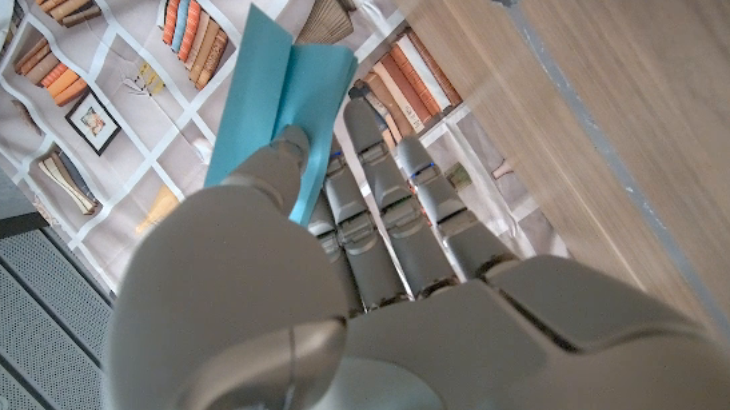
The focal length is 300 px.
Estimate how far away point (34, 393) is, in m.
1.013
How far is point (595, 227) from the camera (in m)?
0.344
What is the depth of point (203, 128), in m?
0.581
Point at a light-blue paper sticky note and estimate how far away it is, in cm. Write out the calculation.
Pixel: (291, 82)
Edges: (226, 101), (332, 131)
Span in the image = sqrt((332 - 226)**2 + (131 - 101)**2) = 110 px
Physical span ~ 4.7 cm
Depth = focal length * physical span / span in the image = 300 * 4.7 / 110 = 12.8 cm
